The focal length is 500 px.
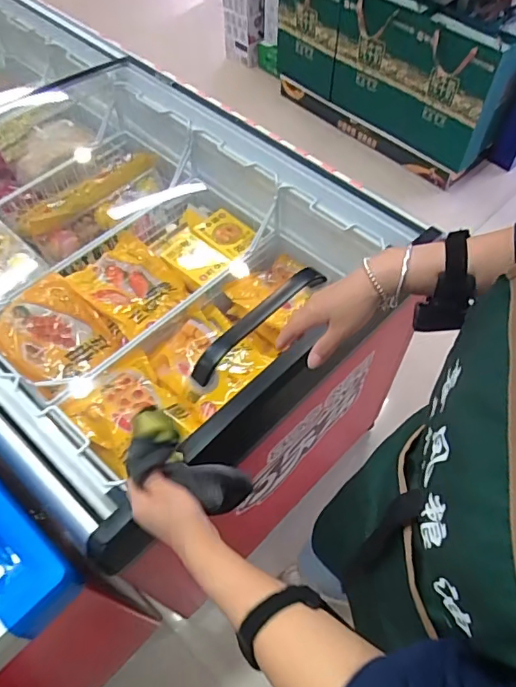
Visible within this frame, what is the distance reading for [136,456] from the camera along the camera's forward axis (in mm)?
537

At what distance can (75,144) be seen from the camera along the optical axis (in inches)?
54.19

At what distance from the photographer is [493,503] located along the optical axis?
248mm

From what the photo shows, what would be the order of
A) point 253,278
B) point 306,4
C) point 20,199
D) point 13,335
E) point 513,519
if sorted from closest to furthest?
point 513,519 → point 13,335 → point 253,278 → point 20,199 → point 306,4

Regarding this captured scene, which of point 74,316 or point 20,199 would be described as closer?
point 74,316

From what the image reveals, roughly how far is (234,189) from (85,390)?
0.577 metres

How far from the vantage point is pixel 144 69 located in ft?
4.052

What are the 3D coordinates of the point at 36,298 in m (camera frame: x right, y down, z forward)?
(-0.457, -0.089, 1.062)

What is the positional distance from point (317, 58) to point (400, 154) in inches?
22.57

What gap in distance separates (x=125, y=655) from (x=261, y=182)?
1.127 m

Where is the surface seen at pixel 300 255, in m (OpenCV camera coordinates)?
(0.098, -0.198, 1.186)

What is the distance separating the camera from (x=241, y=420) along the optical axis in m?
0.710

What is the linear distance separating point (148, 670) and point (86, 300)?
94.7cm

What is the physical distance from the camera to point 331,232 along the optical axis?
1.065 metres

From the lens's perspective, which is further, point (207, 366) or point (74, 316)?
point (74, 316)

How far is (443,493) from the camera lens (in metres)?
0.296

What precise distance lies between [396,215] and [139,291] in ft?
1.785

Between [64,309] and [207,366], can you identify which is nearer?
[207,366]

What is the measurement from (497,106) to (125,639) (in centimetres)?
226.3

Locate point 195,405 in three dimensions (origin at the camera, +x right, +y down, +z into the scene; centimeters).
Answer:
(-11.8, 12.1, 94.7)

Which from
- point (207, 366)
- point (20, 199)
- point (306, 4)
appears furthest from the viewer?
point (306, 4)

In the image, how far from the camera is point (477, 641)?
258 millimetres

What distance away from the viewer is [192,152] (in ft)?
4.061
